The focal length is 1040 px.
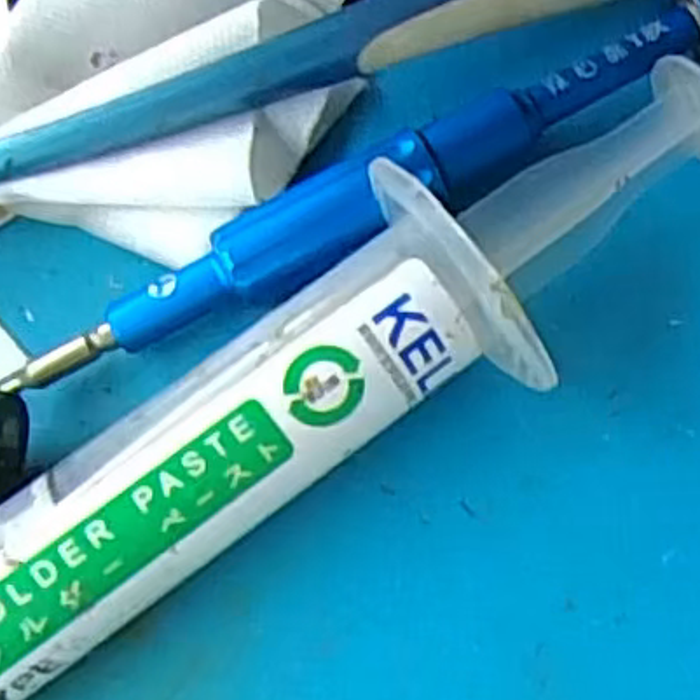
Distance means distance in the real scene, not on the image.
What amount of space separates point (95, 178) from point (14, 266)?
19mm

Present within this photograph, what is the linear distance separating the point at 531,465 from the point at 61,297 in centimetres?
6.8

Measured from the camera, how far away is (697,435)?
118mm

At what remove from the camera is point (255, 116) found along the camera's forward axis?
14.1cm

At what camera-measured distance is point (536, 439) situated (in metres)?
0.12

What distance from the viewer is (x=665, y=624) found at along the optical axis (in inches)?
4.36

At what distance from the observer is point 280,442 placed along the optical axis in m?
0.11

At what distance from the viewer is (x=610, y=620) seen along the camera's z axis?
11.2cm

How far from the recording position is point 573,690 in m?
0.11

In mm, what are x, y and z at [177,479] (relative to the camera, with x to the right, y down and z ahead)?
(-17, 13, 109)

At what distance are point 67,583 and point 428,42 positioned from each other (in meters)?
0.08

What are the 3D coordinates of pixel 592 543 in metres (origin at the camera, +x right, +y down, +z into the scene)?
(0.027, 0.022, 0.116)

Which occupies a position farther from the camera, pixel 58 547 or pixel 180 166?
pixel 180 166

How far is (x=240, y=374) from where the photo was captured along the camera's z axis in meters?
0.11

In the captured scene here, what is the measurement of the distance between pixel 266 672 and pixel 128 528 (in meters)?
0.02

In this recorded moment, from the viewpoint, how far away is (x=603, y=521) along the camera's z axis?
0.12m

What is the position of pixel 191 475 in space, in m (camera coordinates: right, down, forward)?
(-0.016, 0.013, 0.109)

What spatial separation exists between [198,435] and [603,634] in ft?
0.16

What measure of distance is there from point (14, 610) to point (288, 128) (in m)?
0.07
